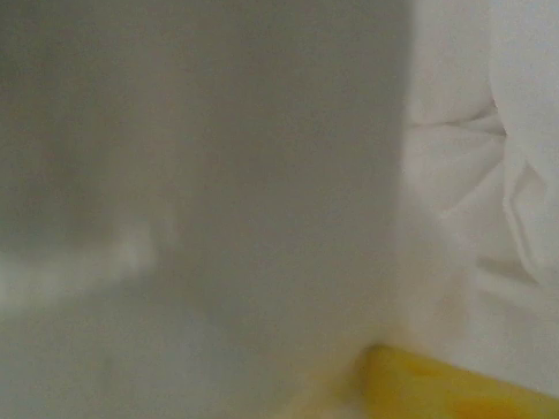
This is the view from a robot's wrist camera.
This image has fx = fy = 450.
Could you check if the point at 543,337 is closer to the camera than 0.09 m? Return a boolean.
False

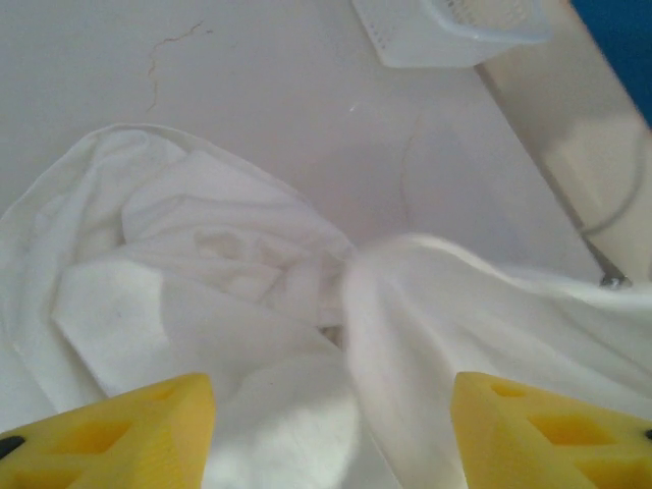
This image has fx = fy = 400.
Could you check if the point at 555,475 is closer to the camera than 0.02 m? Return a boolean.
False

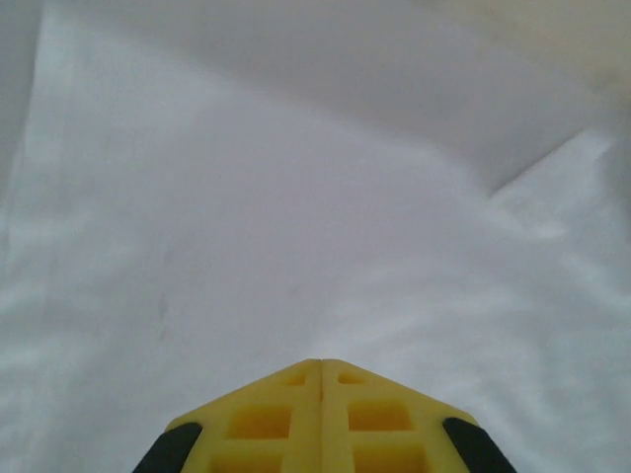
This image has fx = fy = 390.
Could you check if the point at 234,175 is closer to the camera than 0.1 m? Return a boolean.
False

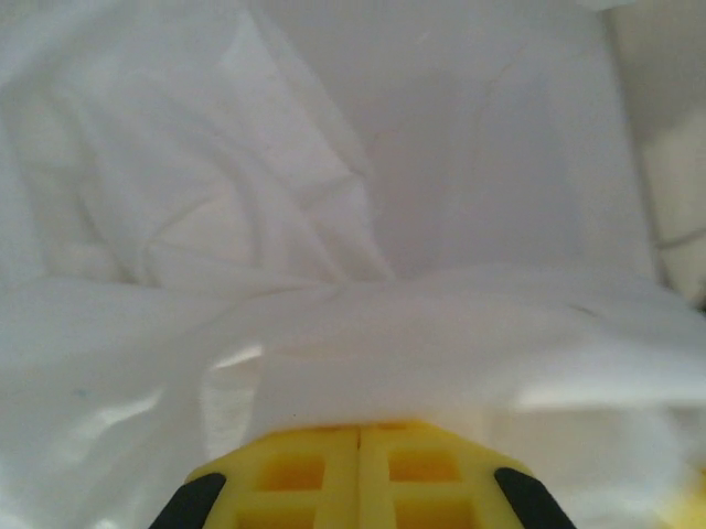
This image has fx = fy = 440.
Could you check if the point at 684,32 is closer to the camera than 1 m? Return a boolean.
True

